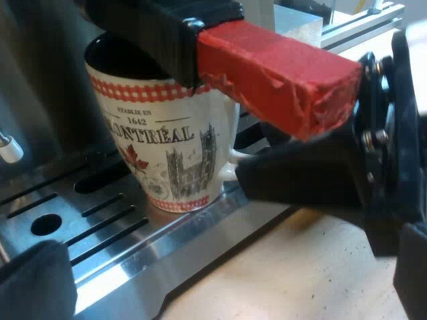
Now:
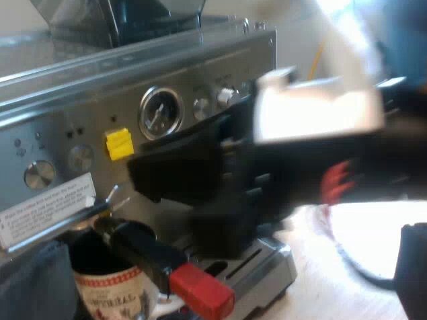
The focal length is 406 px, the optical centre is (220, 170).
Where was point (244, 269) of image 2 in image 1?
hidden
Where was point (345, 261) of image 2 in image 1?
out of view
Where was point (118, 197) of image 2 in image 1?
out of view
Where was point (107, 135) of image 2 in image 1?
out of view
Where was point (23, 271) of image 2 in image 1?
on the gripper
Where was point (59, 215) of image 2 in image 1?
out of view
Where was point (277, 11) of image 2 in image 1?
out of view
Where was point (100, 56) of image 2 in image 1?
out of view
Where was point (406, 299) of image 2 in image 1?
on the gripper
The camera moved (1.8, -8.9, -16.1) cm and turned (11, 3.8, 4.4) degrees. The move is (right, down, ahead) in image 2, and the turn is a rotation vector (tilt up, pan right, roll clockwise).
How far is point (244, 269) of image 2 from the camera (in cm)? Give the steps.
In image 1: hidden, so can't triangulate
Depth: about 48.2 cm
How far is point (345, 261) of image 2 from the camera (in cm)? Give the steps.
In image 1: out of view, so can't triangulate
Depth: about 55.9 cm
